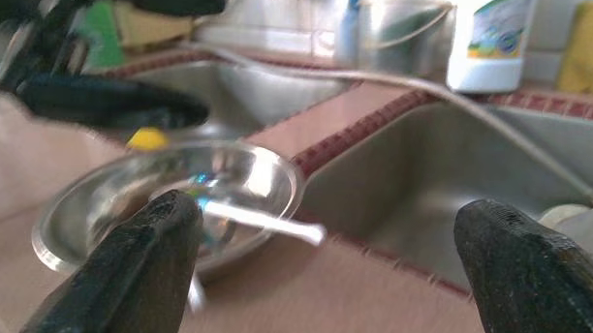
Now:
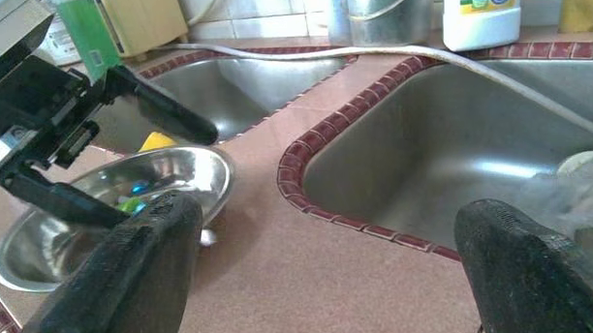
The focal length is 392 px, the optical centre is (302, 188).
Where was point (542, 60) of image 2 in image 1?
[536, 113]
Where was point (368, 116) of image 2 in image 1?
[369, 141]
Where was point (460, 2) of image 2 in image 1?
[468, 46]
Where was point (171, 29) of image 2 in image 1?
[175, 26]
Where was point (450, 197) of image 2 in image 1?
[433, 232]
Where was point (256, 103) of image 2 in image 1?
[250, 113]
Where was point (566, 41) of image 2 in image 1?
[561, 98]
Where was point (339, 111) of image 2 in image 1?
[342, 132]
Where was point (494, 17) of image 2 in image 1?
[497, 65]
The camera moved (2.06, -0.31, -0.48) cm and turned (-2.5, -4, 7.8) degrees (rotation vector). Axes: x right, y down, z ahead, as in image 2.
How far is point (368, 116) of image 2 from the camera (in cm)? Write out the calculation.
In image 1: (369, 141)
Lens distortion: small
With the camera's turn undone = (369, 141) rotated by (2.5, 4, -7.8) degrees = (390, 112)
Disparity in x = 390 - 368 = 22 px
Pixels from centre = 390 - 302 = 88 px
Depth = (focal length · move right - pixels from centre · move ahead) / disparity = (392 · 2.06 - 88 · (-0.48)) / 22 = (807.52 - (-42.24)) / 22 = 849.76 / 22 = 38.6 cm
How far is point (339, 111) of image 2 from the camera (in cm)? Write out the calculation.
In image 1: (342, 132)
Lens distortion: small
With the camera's turn undone = (342, 132) rotated by (2.5, 4, -7.8) degrees = (361, 107)
Disparity in x = 361 - 339 = 22 px
Pixels from centre = 361 - 302 = 59 px
Depth = (focal length · move right - pixels from centre · move ahead) / disparity = (392 · 2.06 - 59 · (-0.48)) / 22 = (807.52 - (-28.32)) / 22 = 835.84 / 22 = 38.0 cm
